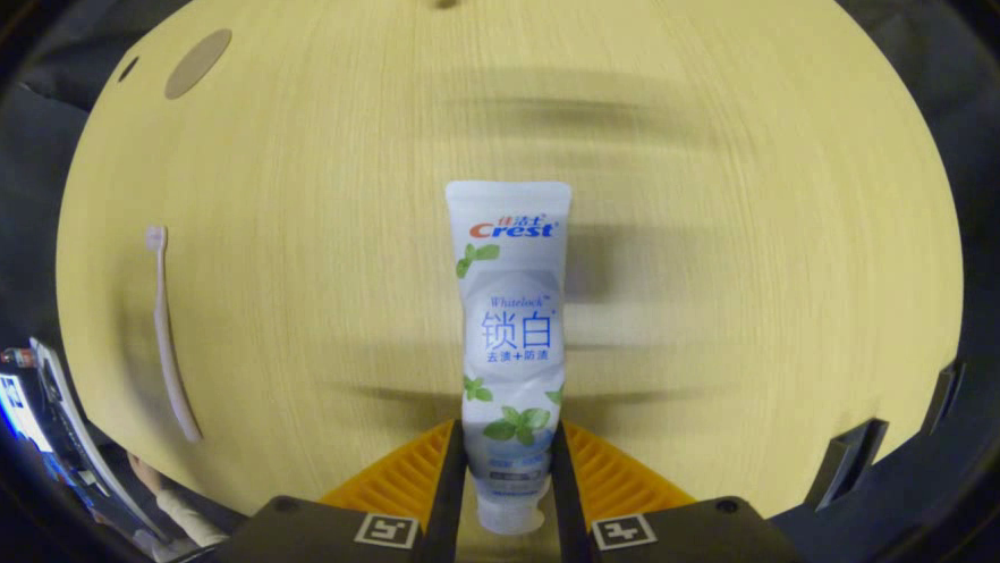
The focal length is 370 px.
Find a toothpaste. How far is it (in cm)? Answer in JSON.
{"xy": [510, 332], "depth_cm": 11.6}
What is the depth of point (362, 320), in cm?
15.0
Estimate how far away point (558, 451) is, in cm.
12.3
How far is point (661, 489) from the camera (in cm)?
8.7
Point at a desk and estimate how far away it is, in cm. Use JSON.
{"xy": [743, 195], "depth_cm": 13.4}
